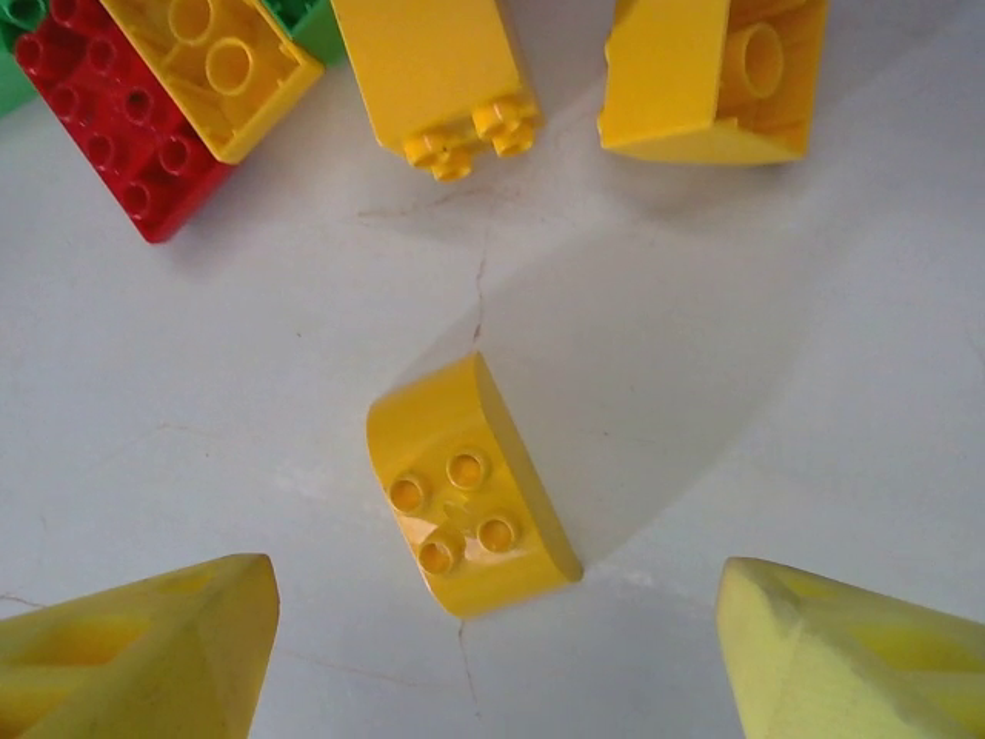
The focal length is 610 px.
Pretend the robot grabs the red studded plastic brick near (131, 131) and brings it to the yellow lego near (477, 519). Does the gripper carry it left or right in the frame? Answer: Right.
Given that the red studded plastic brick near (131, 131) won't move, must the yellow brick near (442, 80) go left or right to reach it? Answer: Left.
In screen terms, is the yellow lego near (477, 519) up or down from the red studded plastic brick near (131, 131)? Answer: Down.
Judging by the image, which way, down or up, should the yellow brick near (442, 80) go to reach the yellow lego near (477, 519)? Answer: Down.
